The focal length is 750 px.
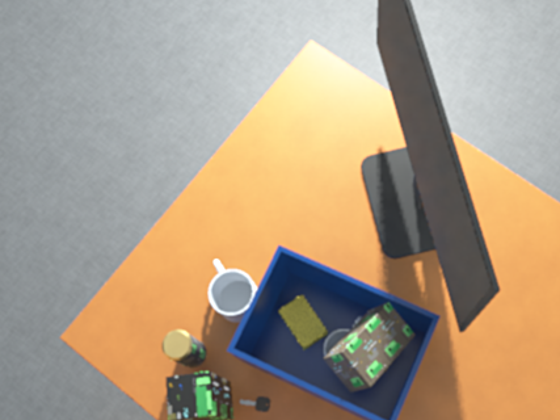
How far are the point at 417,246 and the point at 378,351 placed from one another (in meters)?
0.279

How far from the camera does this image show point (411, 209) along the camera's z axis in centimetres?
145.6

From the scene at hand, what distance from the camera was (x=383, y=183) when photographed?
1478 millimetres

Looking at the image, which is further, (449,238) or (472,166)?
(472,166)

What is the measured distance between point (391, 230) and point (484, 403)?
36.5 cm

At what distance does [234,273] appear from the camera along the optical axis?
1.398 m

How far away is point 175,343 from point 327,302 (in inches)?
11.93

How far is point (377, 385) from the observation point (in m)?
1.369

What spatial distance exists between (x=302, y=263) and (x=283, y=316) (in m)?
0.139

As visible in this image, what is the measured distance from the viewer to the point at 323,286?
142.8 centimetres

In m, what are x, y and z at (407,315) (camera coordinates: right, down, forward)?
(0.225, 0.187, 1.312)

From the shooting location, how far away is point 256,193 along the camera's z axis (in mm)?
1511

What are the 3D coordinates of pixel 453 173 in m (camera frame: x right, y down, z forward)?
(0.236, -0.049, 1.008)

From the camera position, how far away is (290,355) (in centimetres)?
140.3

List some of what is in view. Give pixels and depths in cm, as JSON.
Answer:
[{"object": "box", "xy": [198, 398], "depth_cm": 119.6}, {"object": "sponge", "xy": [303, 322], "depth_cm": 138.4}, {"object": "mug", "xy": [231, 293], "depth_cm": 145.0}]

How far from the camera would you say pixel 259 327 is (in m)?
1.382
